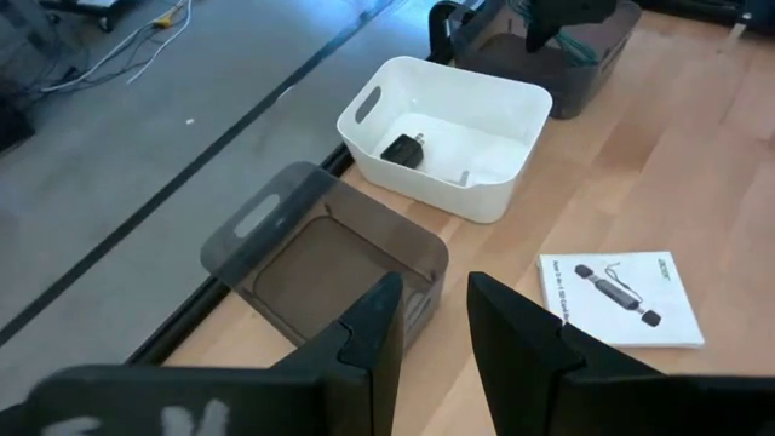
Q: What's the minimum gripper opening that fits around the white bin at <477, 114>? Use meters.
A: The width of the white bin at <477, 114> is 0.203 m.
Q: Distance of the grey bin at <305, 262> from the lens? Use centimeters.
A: The camera is separated from the grey bin at <305, 262> by 41.2 cm.
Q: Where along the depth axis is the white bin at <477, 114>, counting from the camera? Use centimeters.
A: From where the picture was taken, the white bin at <477, 114> is about 45.9 cm away.
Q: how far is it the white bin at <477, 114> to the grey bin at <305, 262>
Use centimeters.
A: The straight-line distance between the white bin at <477, 114> and the grey bin at <305, 262> is 25.9 cm.
